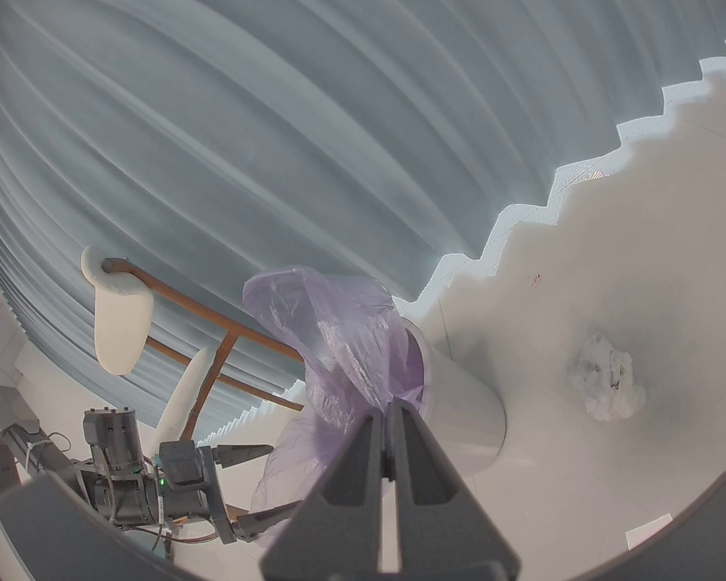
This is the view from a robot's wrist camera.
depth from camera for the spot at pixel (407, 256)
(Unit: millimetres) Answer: 632 mm.
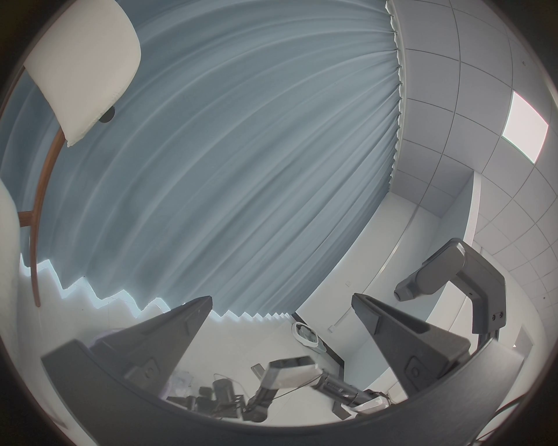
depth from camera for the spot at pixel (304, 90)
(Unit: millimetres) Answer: 529 mm.
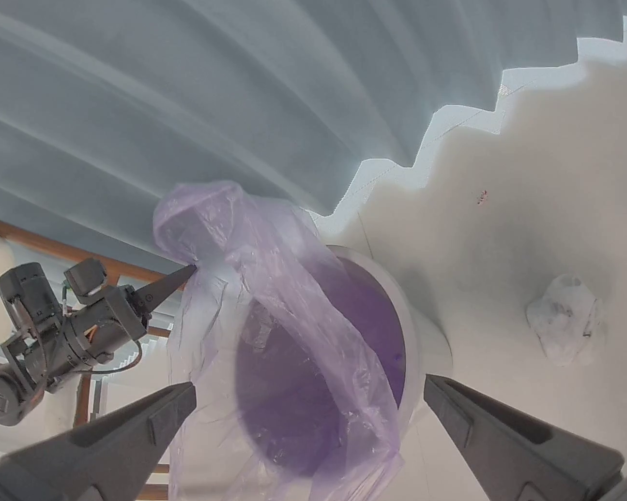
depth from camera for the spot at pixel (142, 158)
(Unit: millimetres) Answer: 412 mm.
